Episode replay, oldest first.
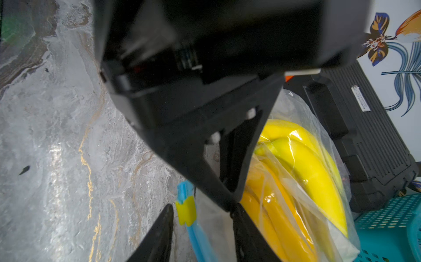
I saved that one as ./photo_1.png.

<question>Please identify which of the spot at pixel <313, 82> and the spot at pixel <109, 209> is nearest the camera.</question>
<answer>the spot at pixel <109, 209></answer>
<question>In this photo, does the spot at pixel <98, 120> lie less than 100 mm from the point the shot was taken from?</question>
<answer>no</answer>
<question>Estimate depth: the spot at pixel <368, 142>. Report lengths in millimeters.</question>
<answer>303 mm</answer>
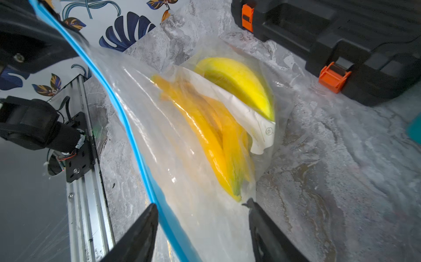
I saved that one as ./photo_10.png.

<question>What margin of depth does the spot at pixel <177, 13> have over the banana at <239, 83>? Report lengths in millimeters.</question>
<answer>322 mm</answer>
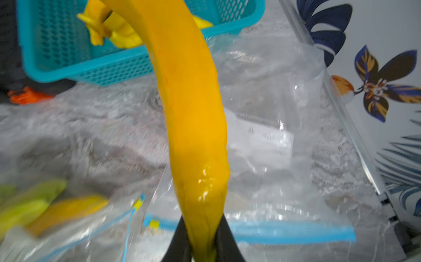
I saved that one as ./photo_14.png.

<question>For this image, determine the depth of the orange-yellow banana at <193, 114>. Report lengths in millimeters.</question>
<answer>65 mm</answer>
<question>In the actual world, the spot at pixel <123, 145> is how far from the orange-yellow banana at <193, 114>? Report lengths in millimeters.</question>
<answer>271 mm</answer>
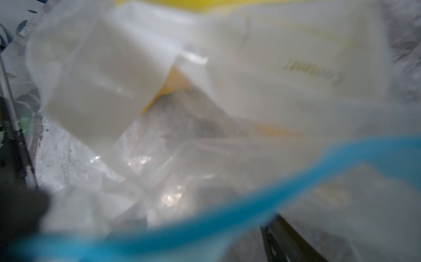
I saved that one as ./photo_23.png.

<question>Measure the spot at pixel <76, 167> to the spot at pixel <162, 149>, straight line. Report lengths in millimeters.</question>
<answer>119 mm</answer>
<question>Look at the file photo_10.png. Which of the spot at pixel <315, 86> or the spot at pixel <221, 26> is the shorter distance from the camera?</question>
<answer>the spot at pixel <315, 86></answer>
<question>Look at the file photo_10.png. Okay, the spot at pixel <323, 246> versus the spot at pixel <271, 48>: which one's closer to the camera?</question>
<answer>the spot at pixel <323, 246></answer>
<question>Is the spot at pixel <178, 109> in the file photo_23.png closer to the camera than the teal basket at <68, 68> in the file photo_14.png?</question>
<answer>yes</answer>
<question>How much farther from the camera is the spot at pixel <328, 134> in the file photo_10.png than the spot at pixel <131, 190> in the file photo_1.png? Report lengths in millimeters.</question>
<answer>61 mm</answer>
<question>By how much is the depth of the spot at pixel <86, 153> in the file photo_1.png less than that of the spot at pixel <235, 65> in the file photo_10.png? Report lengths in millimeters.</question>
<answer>59 mm</answer>
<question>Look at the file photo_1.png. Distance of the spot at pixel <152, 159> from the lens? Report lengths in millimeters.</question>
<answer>201 mm</answer>
